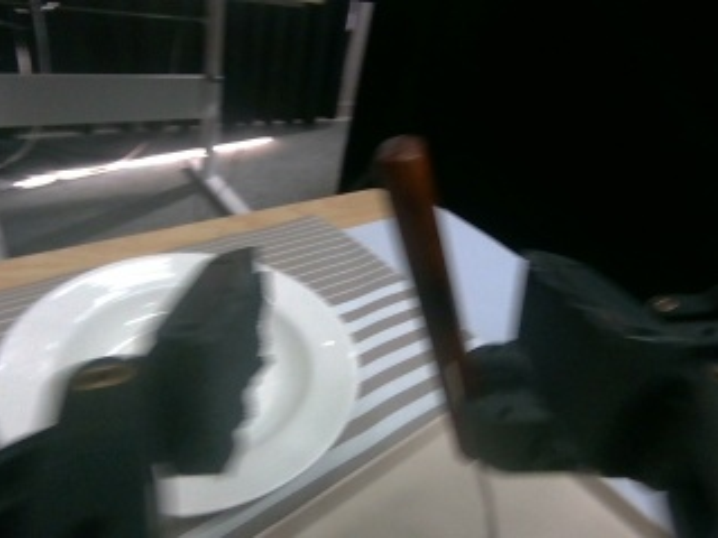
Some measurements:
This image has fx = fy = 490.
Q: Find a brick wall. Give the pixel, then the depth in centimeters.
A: I'd need a view that shows the brick wall, and this one doesn't.
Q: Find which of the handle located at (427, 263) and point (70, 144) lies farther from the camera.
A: point (70, 144)
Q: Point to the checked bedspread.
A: I don't see the checked bedspread anywhere in the frame.
